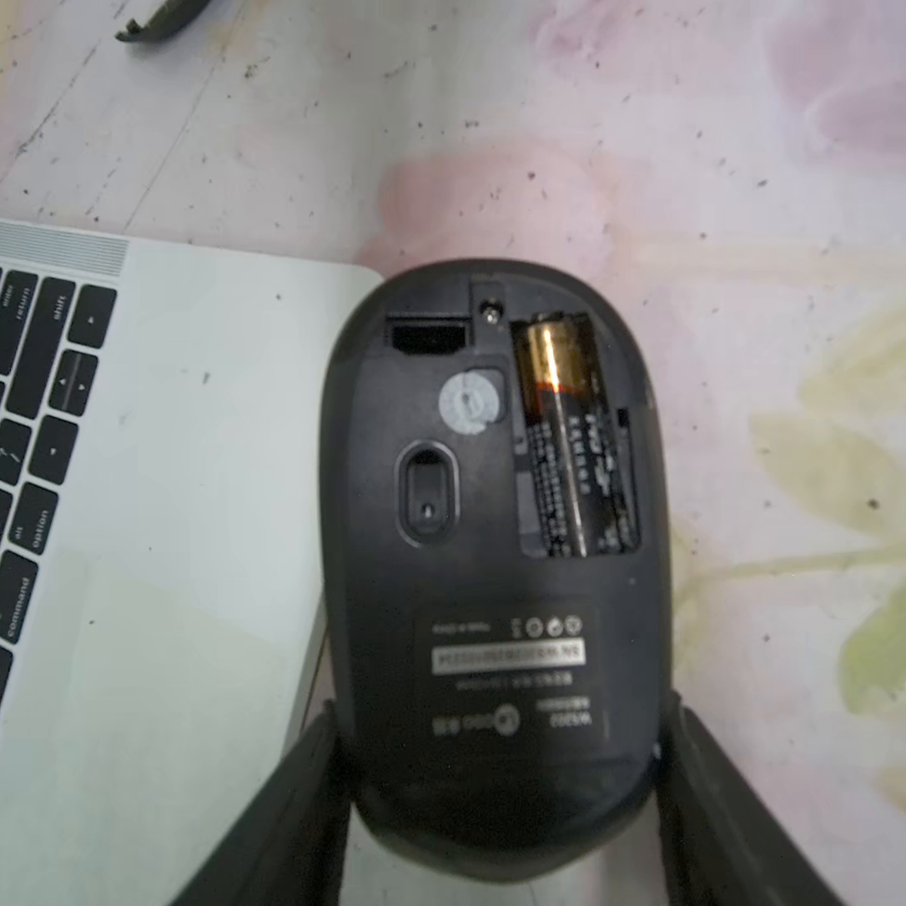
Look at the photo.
Query: the move, not forward, that aims the claw at the mouse at column 486, row 543?
Result: 0.2 centimeters left, then 3.4 centimeters up.
